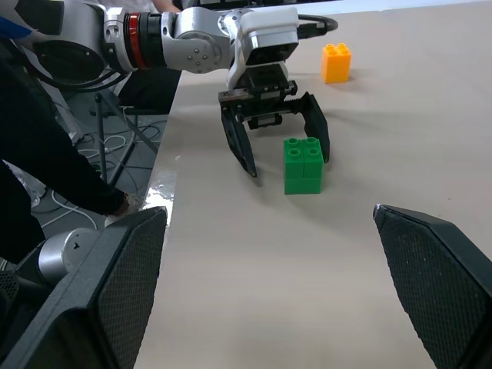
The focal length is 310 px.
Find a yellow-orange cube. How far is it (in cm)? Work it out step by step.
Position in the image: (335, 64)
Edge pixels: (336, 46), (336, 82)
Apparent size = 82 - 46 = 36 px
True size ≈ 4.6 cm
Depth = focal length * true size / apparent size = 310 * 4.6 / 36 = 39.6 cm
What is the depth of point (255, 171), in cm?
27.0
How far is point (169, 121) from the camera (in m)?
0.364
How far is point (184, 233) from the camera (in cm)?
24.2
